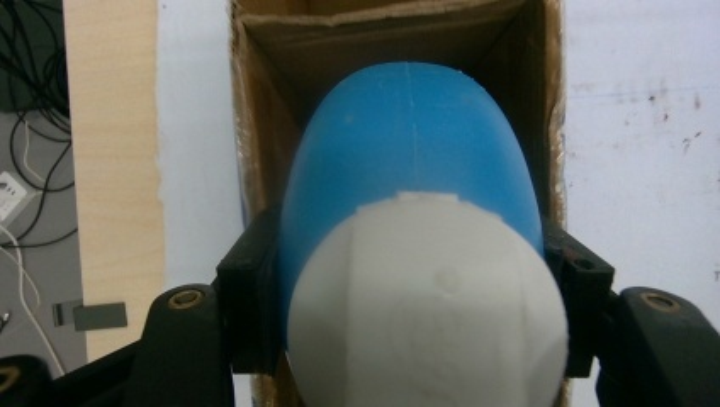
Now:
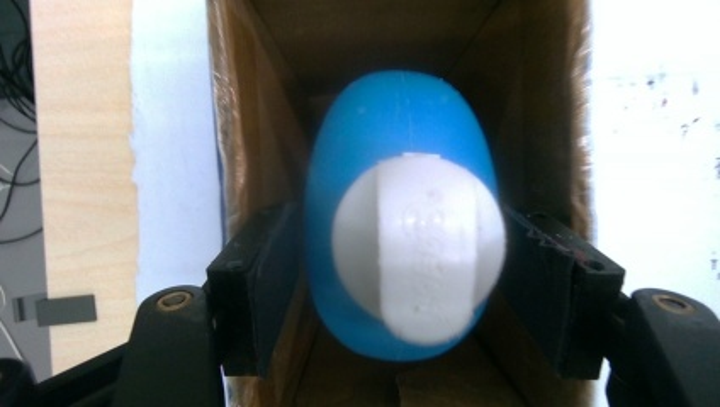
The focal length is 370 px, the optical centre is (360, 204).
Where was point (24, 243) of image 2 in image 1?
[56, 246]
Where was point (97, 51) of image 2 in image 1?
[125, 78]
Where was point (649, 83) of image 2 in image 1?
[650, 99]
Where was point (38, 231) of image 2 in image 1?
[68, 236]
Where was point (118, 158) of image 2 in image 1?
[144, 176]
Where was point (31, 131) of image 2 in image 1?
[61, 140]
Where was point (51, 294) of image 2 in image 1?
[87, 301]
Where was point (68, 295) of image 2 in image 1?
[102, 303]
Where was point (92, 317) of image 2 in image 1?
[123, 323]
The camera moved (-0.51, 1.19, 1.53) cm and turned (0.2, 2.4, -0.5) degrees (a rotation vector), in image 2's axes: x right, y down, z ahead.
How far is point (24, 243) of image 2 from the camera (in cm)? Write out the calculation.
In image 1: (56, 246)
Lens distortion: small
Corrected for the turn = (56, 246) rotated by (-0.2, -2.4, 0.5) degrees = (29, 246)
Shift in x = 29 - 24 = 5 px, too small to triangulate
Estimated depth ≈ 93.7 cm
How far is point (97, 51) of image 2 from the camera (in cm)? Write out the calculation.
In image 1: (125, 78)
Lens distortion: small
Corrected for the turn = (125, 78) rotated by (-0.2, -2.4, 0.5) degrees = (104, 74)
Shift in y = 74 - 51 = 23 px
Pixels from centre = 74 - 204 = -130 px
Depth = (focal length * move down - pixels from centre * move ahead) / shift = (370 * 1.19 - (-130) * 1.53) / 23 = (440.3 - (-198.9)) / 23 = 639.2 / 23 = 27.8 cm
